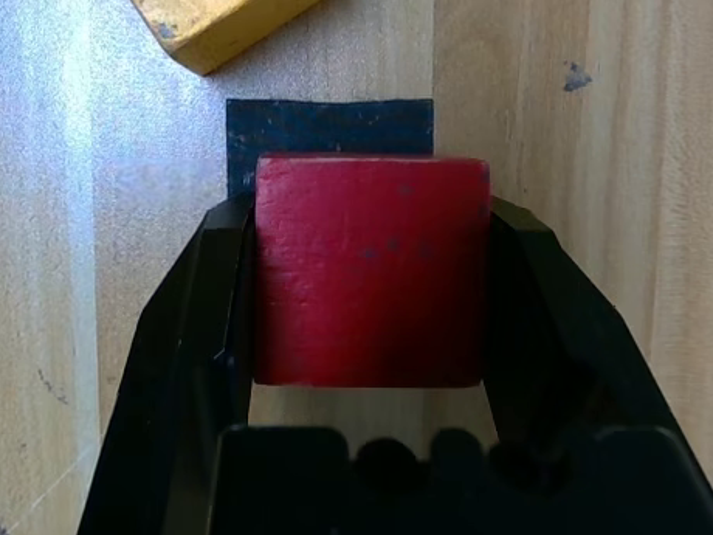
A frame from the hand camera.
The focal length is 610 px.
depth at the bright red matte cube: 110 millimetres
the bright red matte cube span across: 41 millimetres
